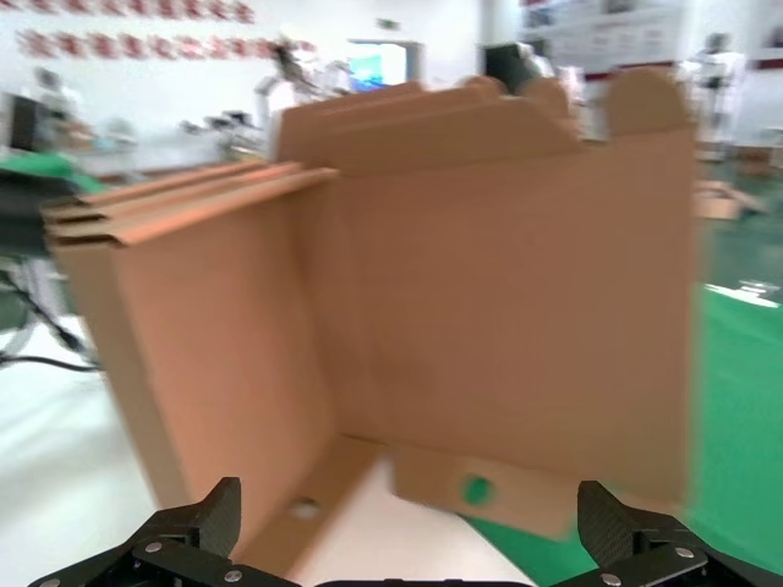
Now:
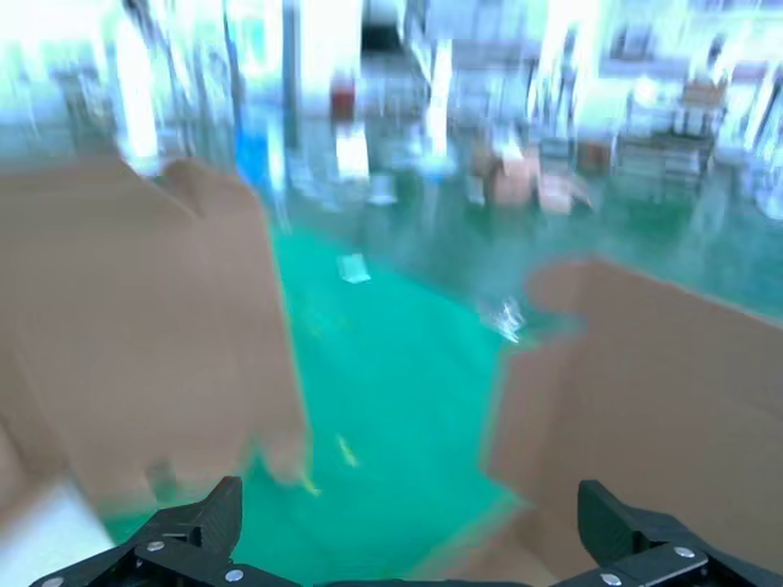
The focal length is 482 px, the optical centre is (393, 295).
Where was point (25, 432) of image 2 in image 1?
[328, 352]
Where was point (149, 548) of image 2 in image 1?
on the gripper
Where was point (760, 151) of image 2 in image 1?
out of view
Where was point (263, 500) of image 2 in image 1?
hidden
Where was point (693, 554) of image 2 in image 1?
on the gripper
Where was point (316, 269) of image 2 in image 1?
hidden
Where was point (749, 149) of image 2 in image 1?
out of view
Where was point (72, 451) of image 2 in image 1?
[367, 374]
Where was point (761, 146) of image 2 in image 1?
out of view
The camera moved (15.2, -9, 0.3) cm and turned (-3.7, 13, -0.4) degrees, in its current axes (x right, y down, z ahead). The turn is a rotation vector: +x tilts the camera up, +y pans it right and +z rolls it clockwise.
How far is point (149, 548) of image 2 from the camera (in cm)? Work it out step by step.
Same point in image 1: it moves with the camera, so can't triangulate
Depth by eye ~ 10.3 cm
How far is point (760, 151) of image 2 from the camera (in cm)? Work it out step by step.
Same point in image 1: out of view, so can't triangulate
Depth by eye ~ 338.0 cm
